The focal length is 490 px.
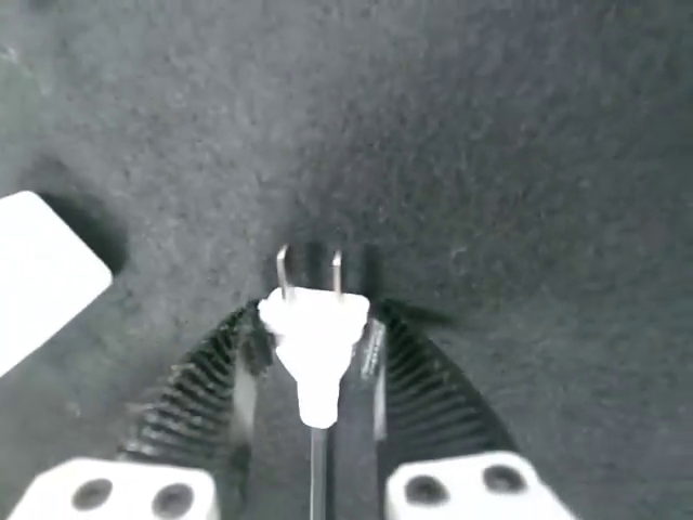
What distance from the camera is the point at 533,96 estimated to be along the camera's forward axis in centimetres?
9.6

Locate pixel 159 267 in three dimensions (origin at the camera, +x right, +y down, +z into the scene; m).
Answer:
(-0.047, 0.004, 0.127)

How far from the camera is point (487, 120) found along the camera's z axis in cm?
9.9

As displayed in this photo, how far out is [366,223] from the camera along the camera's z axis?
4.44 inches

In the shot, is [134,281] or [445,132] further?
[134,281]

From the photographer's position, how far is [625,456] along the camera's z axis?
126 millimetres

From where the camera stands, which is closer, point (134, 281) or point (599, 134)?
point (599, 134)

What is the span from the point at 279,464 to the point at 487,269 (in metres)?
0.09

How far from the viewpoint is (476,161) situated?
0.10m

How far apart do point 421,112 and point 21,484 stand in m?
0.19

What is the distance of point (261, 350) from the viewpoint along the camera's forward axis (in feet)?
0.38

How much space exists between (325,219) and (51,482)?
2.78 inches

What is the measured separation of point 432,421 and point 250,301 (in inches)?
2.21

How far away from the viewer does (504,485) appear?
0.08 metres

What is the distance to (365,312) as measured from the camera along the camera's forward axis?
0.385ft

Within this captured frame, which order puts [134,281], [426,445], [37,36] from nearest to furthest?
1. [426,445]
2. [37,36]
3. [134,281]

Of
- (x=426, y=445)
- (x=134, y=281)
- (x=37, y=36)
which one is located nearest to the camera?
(x=426, y=445)

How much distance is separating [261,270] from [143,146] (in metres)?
0.04

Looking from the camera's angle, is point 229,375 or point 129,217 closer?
point 229,375

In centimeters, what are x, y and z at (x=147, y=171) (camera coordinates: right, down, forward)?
(-4.6, -1.9, 11.7)

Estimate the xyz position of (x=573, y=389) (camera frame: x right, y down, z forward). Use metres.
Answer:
(0.057, 0.033, 0.121)

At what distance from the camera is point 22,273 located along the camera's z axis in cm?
11.5

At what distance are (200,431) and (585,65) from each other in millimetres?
97
